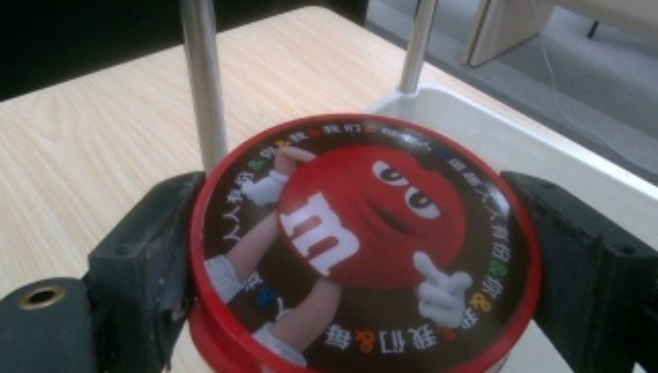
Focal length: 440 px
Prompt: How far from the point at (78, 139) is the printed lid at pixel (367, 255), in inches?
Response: 14.0

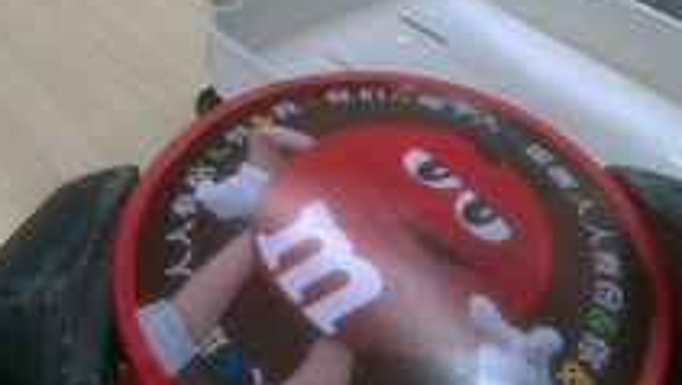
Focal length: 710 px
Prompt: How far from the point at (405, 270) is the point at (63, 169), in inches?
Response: 11.4

